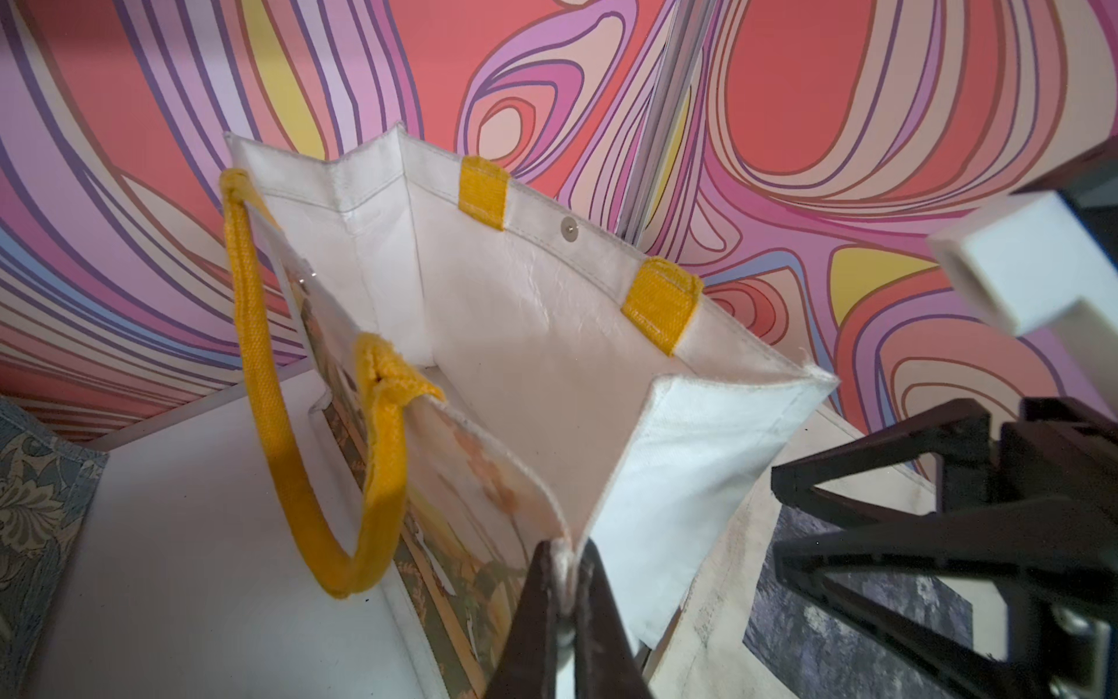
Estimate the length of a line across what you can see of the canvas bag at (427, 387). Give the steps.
Physical span ≈ 24.9 cm
Edge pixels: (233, 279), (711, 545)
Span in the image = √((711 - 233)² + (545 - 279)²) = 547 px
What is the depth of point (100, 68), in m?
0.247
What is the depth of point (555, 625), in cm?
7.0
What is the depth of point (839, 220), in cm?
46.7
